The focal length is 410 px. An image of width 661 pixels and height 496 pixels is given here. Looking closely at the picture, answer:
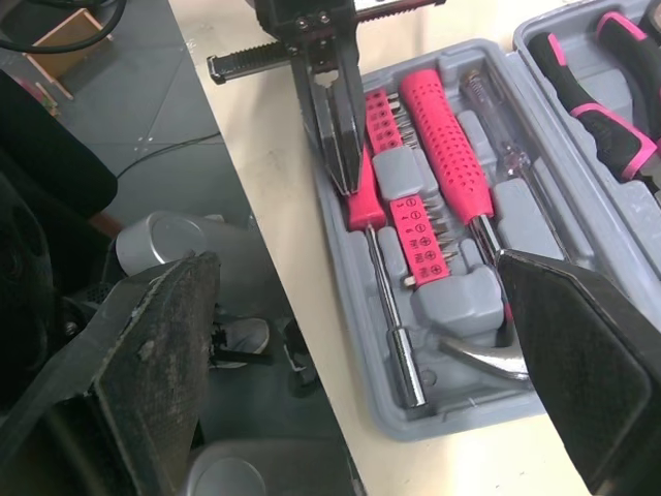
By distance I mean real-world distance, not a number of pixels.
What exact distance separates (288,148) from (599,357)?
0.240m

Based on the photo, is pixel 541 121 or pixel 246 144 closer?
pixel 541 121

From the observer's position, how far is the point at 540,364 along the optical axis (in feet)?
0.266

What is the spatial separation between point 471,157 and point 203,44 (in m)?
0.259

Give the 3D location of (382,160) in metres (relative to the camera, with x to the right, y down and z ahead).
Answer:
(0.028, -0.047, 0.216)

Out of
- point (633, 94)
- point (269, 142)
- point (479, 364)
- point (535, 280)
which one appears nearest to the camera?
point (535, 280)

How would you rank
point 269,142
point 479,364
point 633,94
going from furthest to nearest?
point 269,142 > point 633,94 > point 479,364

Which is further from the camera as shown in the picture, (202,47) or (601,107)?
(202,47)

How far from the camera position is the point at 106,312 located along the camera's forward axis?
0.063 meters

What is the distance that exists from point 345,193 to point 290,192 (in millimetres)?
61

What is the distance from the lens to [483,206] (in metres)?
0.195

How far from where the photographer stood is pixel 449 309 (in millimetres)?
177

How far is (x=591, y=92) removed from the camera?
0.229m

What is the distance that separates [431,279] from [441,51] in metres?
0.141

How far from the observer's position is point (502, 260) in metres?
0.099

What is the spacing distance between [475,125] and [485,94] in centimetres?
2.0

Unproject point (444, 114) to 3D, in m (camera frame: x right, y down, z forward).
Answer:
(0.063, -0.074, 0.224)

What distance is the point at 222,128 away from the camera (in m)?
0.293

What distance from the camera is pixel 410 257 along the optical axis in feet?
0.626

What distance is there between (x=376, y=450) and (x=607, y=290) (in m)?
0.151

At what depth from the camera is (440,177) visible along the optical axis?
21.0 centimetres

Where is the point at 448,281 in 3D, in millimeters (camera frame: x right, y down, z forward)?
(53, 15, 182)

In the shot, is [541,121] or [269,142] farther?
[269,142]
